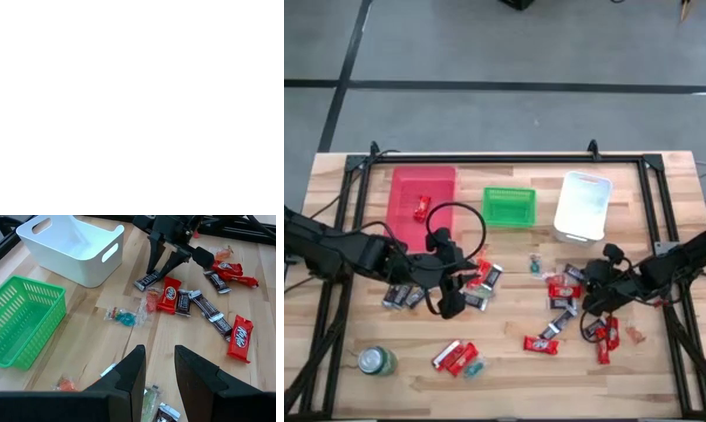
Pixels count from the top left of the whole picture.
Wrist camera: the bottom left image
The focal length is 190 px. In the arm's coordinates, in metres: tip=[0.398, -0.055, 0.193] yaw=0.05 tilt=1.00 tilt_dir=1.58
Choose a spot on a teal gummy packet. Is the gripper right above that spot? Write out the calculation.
Teal gummy packet: pixel (125, 318)
Where the gripper would land: (143, 415)
Error right in the image: about -0.034 m
Error up in the image: about 0.166 m
Image right, in the arm's axes = (cos(yaw), sin(yaw)) = (cos(0.05), sin(0.05)) = (0.999, 0.050)
Image up, in the arm's axes = (-sin(yaw), cos(yaw)) = (-0.050, 0.999)
Move = error right * image right + error up * image up = -0.034 * (0.999, 0.050) + 0.166 * (-0.050, 0.999) = (-0.042, 0.164) m
Goal = tip + move = (0.398, -0.055) + (-0.042, 0.164) = (0.356, 0.109) m
Distance to move = sqrt((-0.042)^2 + 0.164^2) = 0.169 m
Lined up (within 0.02 m)? 0.169 >= 0.02, so no
